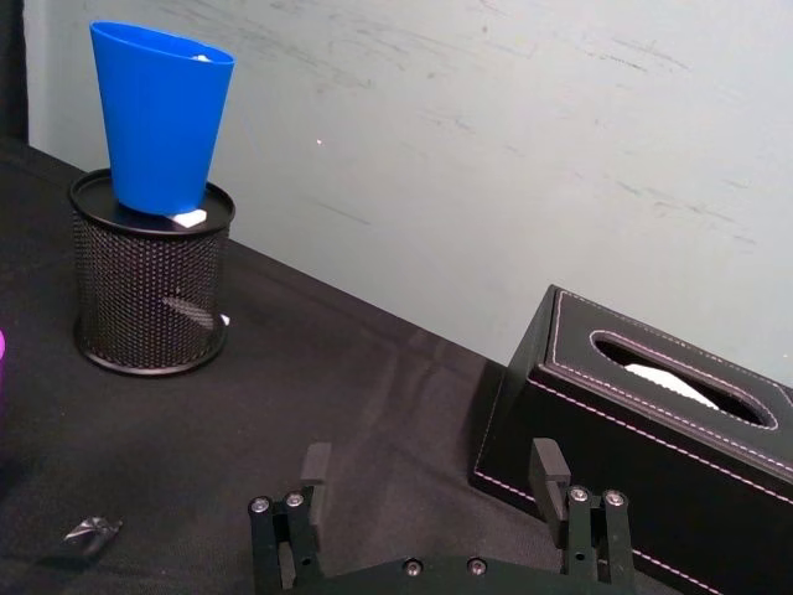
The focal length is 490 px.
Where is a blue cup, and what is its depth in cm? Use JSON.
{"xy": [162, 118], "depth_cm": 22.3}
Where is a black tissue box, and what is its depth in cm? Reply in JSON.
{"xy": [644, 434], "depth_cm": 24.4}
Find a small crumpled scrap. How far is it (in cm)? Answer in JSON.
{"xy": [93, 532], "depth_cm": 20.5}
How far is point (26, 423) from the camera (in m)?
0.237
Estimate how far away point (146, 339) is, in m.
0.274
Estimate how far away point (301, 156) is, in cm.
73.7
